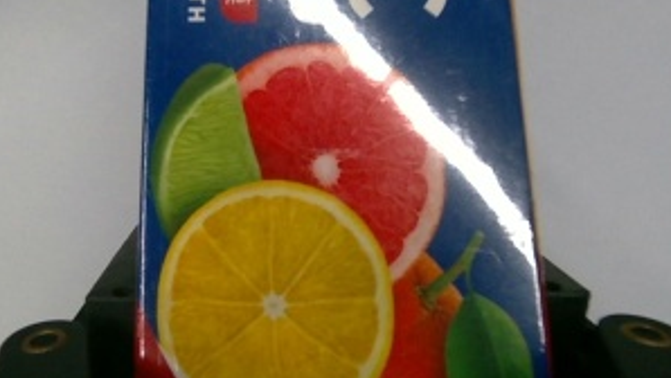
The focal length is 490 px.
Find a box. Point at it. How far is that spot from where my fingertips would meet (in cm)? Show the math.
Where the fingertips would meet: at (310, 237), depth ≈ 11.2 cm
Box: at (343, 343), depth ≈ 6.9 cm
Forward = object depth − fingertip depth = 6.9 − 11.2 = -4.3 cm
Right of the fingertips ≈ 0.1 cm
Down from the fingertips ≈ 1.2 cm
Straight-line distance = √(forward² + right² + down²) = √((-4.3)² + 0.1² + 1.2²) = 4.5 cm
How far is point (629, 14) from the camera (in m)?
0.253
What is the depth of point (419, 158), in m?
0.074
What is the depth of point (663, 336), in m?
0.068
